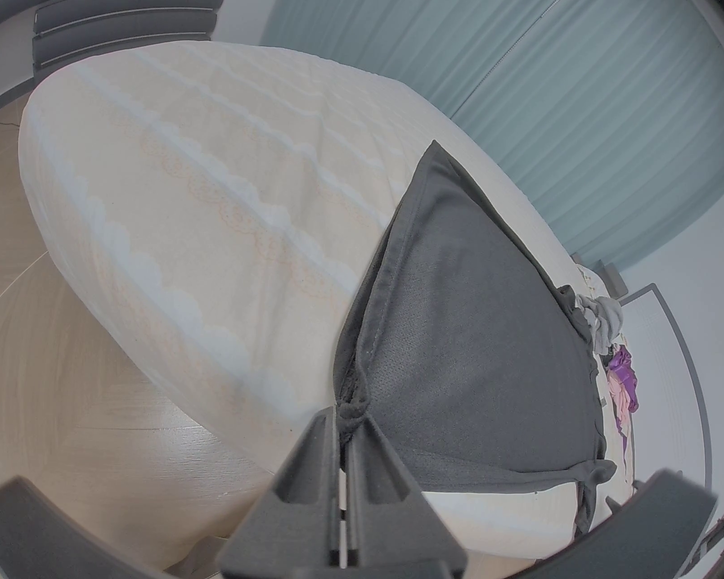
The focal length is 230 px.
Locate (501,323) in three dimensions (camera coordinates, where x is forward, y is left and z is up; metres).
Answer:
(0.220, -0.143, -0.034)

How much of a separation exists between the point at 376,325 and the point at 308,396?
0.175ft

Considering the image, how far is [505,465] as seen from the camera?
140 millimetres

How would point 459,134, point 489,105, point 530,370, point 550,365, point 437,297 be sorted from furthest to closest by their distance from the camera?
point 489,105, point 459,134, point 550,365, point 530,370, point 437,297

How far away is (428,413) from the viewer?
13.0 centimetres

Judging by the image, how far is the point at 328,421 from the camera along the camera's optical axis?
0.08 m

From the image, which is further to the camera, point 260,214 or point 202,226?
point 260,214

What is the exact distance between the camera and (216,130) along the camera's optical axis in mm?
142

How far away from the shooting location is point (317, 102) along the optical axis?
0.26m

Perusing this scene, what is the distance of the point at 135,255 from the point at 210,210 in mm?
48

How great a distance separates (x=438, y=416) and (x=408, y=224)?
15.1 centimetres

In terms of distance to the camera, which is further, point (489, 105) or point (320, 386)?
point (489, 105)

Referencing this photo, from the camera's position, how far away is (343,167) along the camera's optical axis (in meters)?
0.20

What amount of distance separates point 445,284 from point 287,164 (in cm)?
16.0

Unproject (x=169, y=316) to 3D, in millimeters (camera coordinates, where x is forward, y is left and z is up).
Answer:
(88, 90, -13)

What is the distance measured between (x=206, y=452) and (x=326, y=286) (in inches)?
18.51

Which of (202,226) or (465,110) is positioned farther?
(465,110)

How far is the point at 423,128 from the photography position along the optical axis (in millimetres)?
478

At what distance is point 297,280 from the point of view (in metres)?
0.12

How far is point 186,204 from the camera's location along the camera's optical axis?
106mm

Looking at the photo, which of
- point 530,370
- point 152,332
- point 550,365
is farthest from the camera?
point 550,365

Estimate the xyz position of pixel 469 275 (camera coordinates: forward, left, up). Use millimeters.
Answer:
(226, -109, 14)

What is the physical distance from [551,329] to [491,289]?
184 mm
